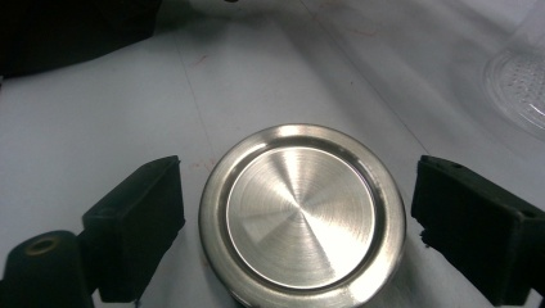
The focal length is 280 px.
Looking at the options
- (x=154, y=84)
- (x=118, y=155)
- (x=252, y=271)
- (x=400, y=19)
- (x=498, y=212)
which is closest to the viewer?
(x=498, y=212)

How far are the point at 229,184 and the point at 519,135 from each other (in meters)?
0.137

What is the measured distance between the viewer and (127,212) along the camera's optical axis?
6.1cm

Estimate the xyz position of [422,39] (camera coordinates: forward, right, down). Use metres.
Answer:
(0.171, 0.093, -0.072)

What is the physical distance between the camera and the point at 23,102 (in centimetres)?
15.8

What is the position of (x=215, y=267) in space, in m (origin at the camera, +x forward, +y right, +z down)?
(0.091, -0.018, 0.037)

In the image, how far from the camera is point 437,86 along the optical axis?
0.150 meters

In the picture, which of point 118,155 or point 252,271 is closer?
point 252,271

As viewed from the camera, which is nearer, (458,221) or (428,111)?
(458,221)

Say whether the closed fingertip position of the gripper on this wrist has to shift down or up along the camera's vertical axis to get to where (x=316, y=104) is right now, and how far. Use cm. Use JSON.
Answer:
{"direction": "up", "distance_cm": 3.5}

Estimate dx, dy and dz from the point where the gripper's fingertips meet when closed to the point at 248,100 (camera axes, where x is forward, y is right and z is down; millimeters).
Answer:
(39, -21, -37)

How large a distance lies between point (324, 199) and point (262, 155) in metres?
0.029

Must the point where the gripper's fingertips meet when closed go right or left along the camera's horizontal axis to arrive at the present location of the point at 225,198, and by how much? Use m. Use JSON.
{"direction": "left", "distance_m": 0.026}

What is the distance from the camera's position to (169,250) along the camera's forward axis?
0.111 m

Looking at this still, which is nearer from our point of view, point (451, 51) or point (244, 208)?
point (244, 208)

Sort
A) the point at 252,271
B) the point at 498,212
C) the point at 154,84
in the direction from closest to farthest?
the point at 498,212 → the point at 252,271 → the point at 154,84

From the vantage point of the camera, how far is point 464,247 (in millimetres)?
70

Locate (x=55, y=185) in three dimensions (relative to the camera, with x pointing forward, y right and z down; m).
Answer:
(0.129, -0.101, 0.014)

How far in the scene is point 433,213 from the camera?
0.080 m

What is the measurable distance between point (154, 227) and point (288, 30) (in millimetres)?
154

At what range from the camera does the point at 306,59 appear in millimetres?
166

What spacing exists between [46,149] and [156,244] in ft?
0.361

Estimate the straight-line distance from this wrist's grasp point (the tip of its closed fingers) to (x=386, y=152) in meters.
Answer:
0.049

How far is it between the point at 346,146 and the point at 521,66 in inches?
5.00

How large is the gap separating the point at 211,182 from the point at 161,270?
40mm

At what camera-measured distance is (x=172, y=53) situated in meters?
0.174

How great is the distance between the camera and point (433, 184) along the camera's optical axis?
3.11 inches
